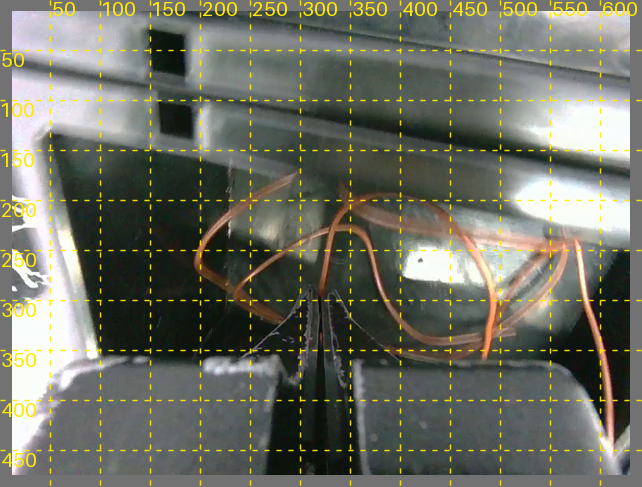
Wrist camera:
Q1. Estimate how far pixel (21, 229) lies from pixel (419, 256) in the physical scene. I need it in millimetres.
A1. About 194 mm apart.

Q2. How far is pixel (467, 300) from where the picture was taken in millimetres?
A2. 165 mm.

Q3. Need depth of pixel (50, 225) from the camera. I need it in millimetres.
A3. Maybe 80 mm.

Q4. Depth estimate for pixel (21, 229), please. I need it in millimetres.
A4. Looks like 187 mm.

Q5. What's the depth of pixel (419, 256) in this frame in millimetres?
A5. I'd say 160 mm.

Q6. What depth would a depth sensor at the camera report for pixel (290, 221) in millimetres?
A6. 166 mm or so.

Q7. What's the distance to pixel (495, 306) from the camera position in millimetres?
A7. Depth: 163 mm.

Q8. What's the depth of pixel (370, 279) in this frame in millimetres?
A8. Estimated at 171 mm.

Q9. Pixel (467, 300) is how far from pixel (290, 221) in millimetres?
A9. About 85 mm.

